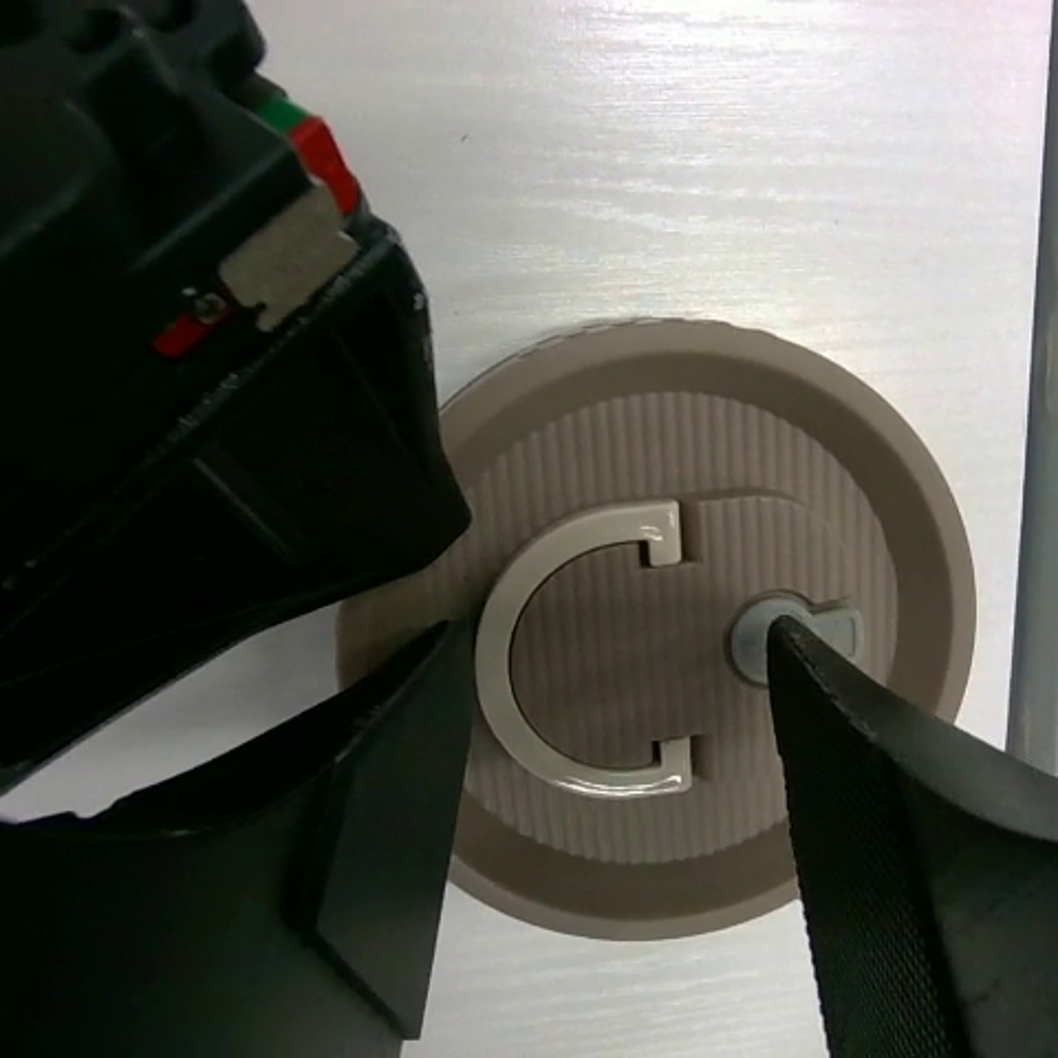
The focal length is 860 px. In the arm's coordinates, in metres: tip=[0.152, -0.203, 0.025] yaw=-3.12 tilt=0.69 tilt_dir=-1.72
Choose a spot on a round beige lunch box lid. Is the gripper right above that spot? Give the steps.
Round beige lunch box lid: at (812, 494)
Spot straight below the gripper: (615, 639)
Gap right in the picture ≈ 0.037 m
Gap up in the picture ≈ 0.023 m
Picture right, in the arm's axes = (cos(yaw), sin(yaw)) = (cos(-3.12), sin(-3.12)) = (-1.000, -0.022)
Picture up, in the arm's axes = (-sin(yaw), cos(yaw)) = (0.022, -1.000)
Move = gap right × picture right + gap up × picture up = 0.037 × (-1.000, -0.022) + 0.023 × (0.022, -1.000) = (-0.036, -0.024) m
Target = tip + move = (0.152, -0.203) + (-0.036, -0.024) = (0.116, -0.227) m
Length of the move = √((-0.036)² + (-0.024)²) = 0.043 m
Lined up (within 0.02 m)? 0.043 ≥ 0.02, so no
